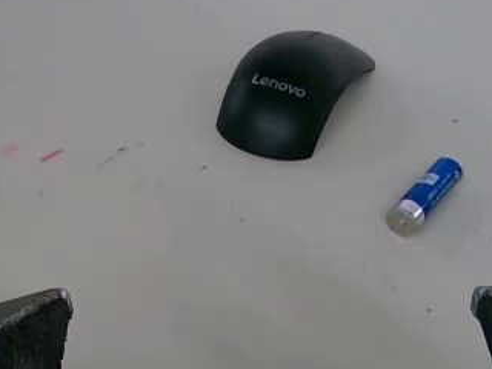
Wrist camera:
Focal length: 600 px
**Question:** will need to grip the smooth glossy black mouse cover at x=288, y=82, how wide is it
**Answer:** 5cm

